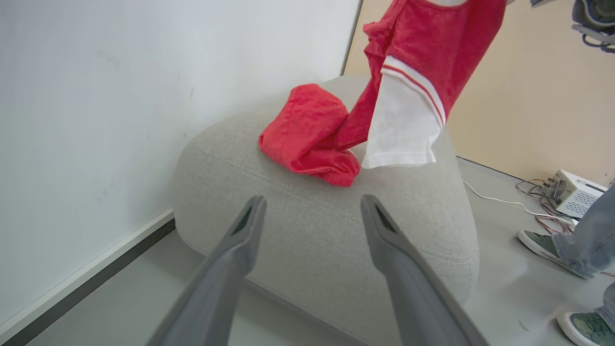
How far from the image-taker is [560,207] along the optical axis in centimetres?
124.1

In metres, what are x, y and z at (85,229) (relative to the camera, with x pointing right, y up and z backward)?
(-0.410, -0.085, -0.413)

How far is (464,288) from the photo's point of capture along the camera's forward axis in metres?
0.333

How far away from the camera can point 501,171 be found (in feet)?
4.894

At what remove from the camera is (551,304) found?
71.9 centimetres

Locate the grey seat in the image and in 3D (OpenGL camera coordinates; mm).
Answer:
(313,250), at (8, -103, -360)

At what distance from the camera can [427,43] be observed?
0.247 meters

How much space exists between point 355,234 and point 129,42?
0.474 m

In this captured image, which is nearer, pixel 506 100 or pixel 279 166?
pixel 279 166

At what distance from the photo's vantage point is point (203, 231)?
44.4 centimetres

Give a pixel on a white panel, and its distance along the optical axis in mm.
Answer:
(402, 122), 292 mm

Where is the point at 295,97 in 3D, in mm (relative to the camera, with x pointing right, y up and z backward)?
(-19, 141, -381)

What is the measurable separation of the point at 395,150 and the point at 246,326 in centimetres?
46.3

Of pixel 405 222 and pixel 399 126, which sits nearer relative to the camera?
pixel 399 126

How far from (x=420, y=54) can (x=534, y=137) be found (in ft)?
5.398

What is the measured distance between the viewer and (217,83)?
59.1 centimetres

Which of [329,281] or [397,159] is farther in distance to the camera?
[329,281]

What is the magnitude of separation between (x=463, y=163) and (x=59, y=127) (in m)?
1.885

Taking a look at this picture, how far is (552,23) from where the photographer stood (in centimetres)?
108.1
